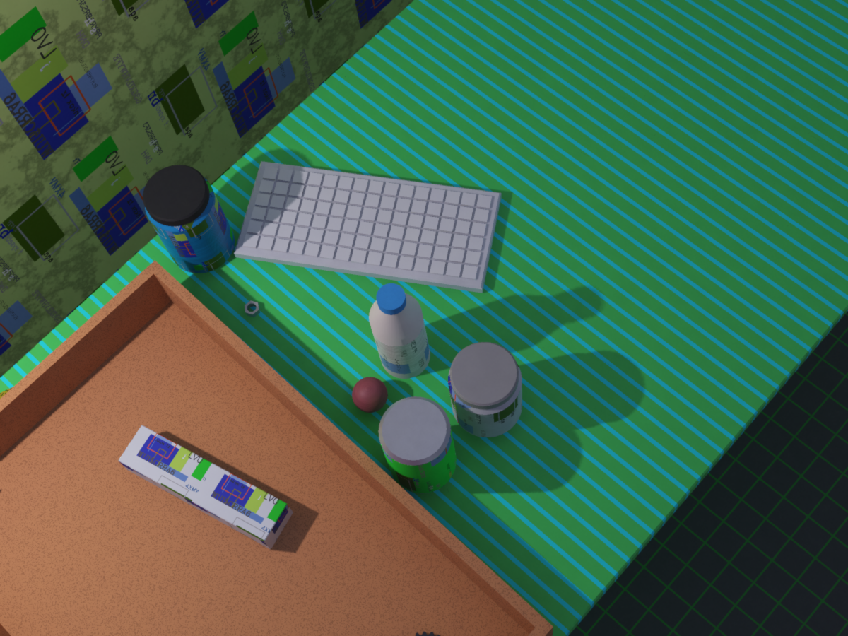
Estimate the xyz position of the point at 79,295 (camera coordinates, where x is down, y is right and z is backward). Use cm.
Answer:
(-3.7, -57.7, -201.6)

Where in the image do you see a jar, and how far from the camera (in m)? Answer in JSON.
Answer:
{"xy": [188, 218], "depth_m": 1.330}

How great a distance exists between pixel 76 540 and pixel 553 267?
2.030 ft

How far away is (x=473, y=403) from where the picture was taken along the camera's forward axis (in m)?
1.24

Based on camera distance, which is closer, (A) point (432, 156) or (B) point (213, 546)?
(B) point (213, 546)

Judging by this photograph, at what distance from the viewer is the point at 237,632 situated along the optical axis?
49.55 inches

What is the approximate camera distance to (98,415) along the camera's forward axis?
137.3 cm

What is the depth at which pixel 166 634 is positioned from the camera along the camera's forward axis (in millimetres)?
1264

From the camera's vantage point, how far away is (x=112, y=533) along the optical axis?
51.74 inches

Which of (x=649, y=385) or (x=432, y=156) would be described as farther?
(x=432, y=156)

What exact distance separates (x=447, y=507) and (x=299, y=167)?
0.46m

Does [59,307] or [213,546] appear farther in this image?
[59,307]

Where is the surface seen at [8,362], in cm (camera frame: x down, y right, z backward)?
(7.4, -68.5, -198.1)

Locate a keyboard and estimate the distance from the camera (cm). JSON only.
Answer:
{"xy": [369, 226], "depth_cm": 143.2}

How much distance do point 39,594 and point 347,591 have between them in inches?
13.14

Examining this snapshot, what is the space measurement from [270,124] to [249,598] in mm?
1077

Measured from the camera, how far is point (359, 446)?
1338 mm

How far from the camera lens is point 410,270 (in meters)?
1.41

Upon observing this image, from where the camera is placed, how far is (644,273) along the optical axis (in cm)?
139.7
